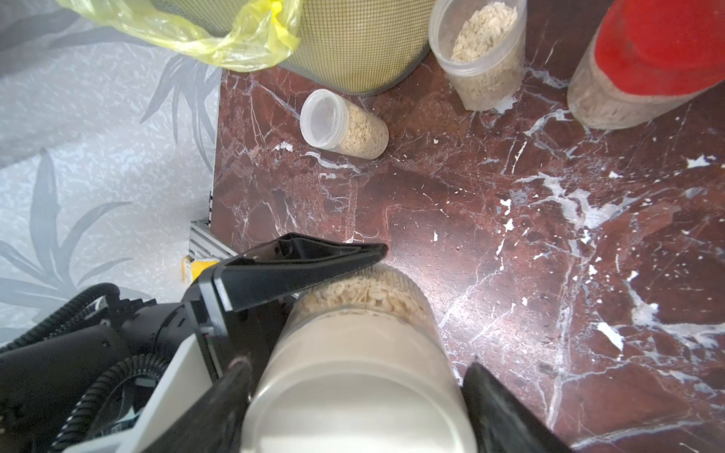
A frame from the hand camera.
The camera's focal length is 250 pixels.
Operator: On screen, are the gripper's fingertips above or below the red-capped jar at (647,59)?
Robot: Below
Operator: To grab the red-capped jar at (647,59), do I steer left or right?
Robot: Right
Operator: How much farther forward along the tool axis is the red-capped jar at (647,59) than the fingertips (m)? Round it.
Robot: 0.10 m
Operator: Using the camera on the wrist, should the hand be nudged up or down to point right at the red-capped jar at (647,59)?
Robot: Up
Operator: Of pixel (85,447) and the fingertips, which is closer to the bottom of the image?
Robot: Pixel (85,447)
